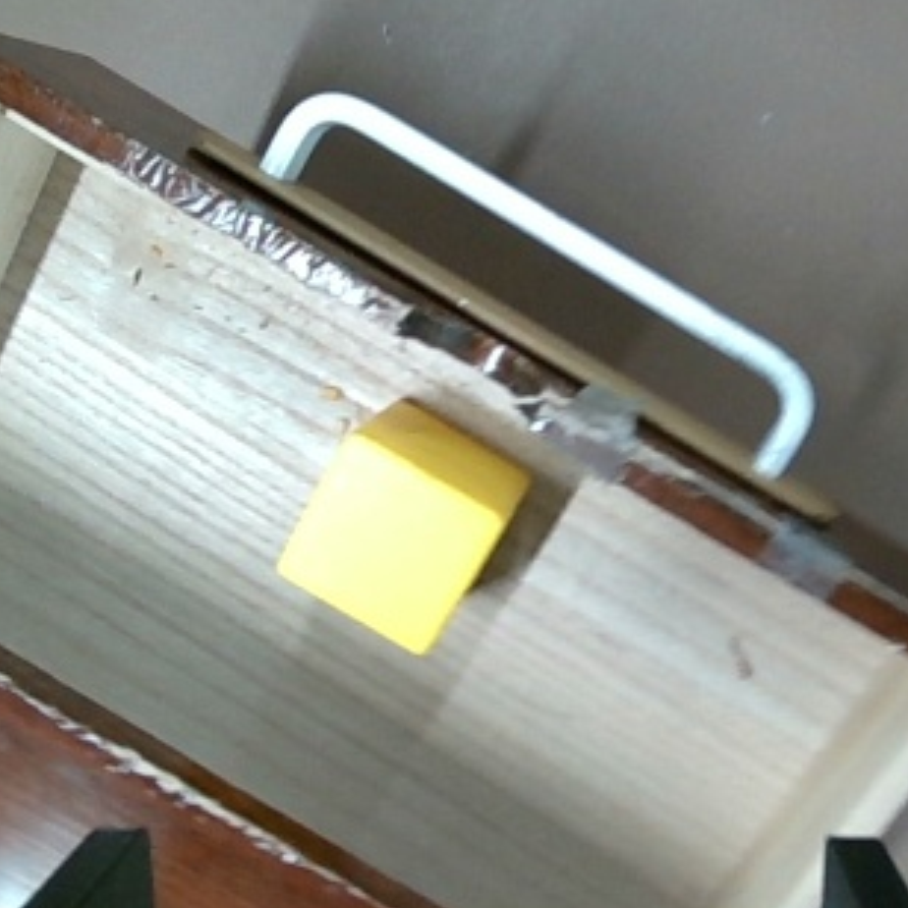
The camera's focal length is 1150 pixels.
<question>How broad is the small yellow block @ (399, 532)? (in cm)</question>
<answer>5.0</answer>
